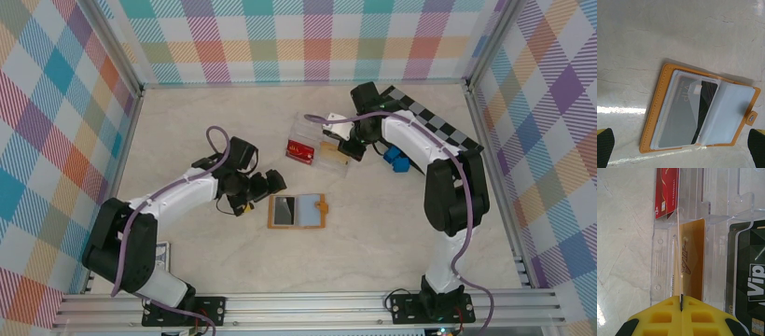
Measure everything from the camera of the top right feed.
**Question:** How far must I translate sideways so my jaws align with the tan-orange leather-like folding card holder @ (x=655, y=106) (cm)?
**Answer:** left by 2.6 cm

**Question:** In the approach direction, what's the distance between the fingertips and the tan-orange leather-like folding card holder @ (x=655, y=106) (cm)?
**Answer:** approx. 4.8 cm

